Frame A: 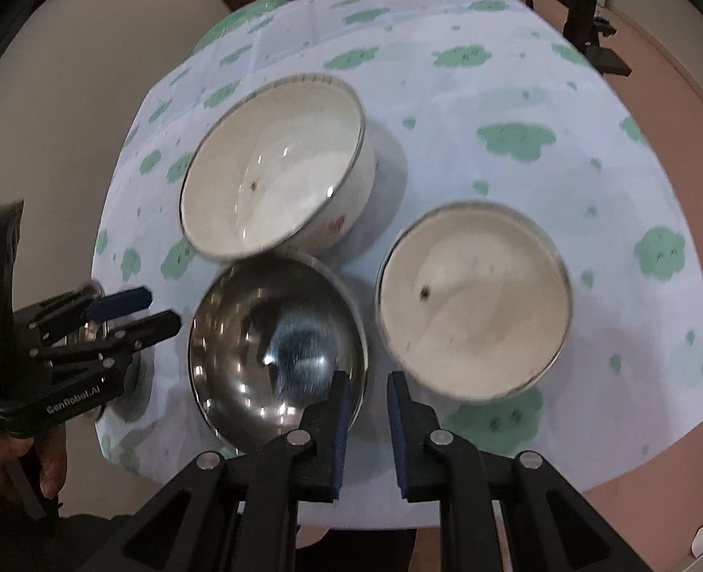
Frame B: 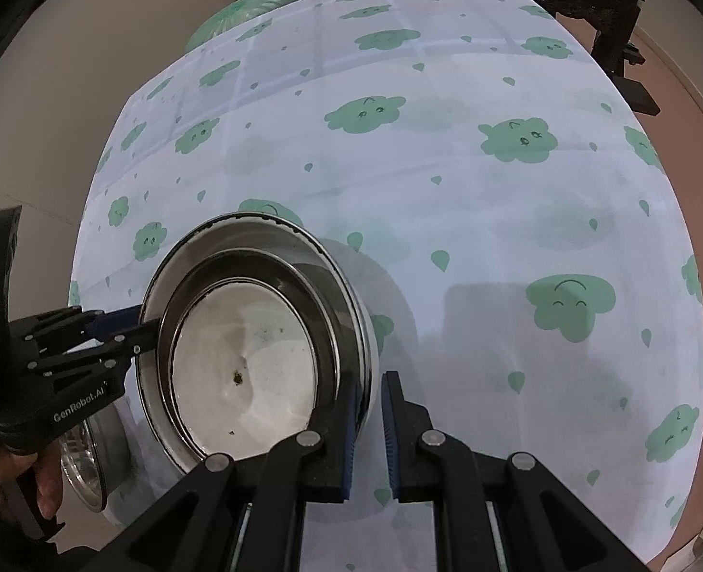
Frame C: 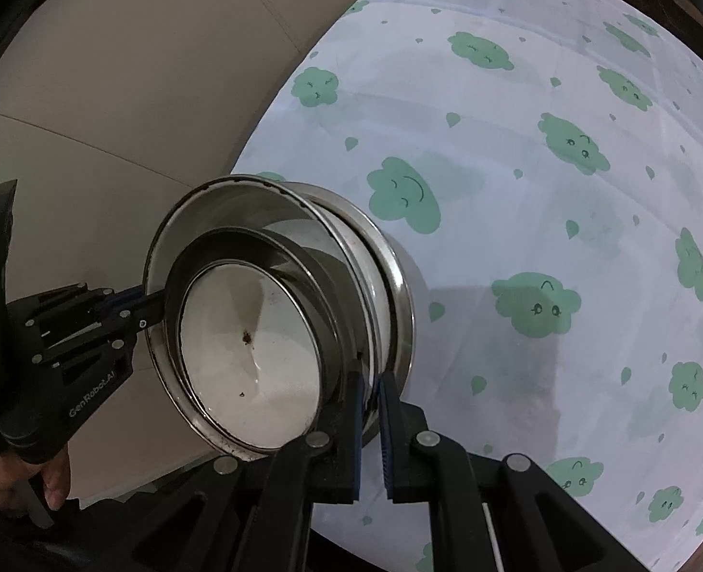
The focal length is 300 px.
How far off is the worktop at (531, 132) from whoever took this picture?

~6.9 inches.

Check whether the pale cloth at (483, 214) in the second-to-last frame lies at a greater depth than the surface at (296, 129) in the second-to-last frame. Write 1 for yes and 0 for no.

0

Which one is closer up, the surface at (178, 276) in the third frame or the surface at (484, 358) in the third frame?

The surface at (178, 276) in the third frame.

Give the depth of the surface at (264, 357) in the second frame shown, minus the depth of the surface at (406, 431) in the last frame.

3.6 inches.

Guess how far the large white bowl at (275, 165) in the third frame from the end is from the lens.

~10.4 inches.

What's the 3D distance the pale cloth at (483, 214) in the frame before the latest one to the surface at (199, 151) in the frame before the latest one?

~11.2 inches.

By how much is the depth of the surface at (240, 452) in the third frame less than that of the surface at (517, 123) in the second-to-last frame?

1.1 inches.

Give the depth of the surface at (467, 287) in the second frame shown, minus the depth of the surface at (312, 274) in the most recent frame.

1.6 inches.

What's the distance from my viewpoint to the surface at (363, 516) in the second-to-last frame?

~6.2 inches.

